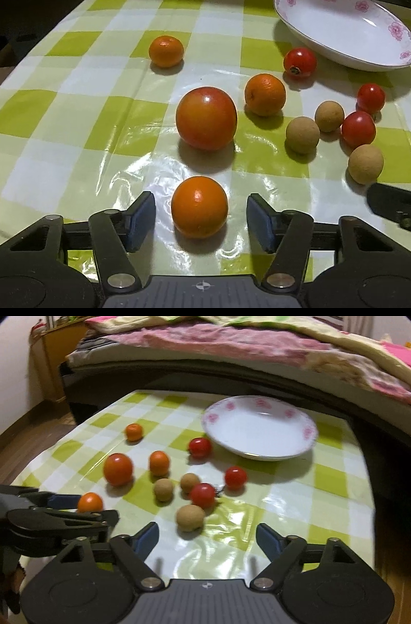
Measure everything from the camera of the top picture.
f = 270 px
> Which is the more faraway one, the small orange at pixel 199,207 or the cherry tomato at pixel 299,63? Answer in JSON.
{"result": "cherry tomato"}
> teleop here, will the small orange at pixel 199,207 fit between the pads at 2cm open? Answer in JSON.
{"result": false}
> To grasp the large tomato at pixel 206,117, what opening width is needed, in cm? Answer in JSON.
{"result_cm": 4.2}
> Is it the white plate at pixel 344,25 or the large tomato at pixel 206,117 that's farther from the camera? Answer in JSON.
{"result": "white plate"}
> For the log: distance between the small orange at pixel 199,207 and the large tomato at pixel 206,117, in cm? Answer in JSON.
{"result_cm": 5.9}
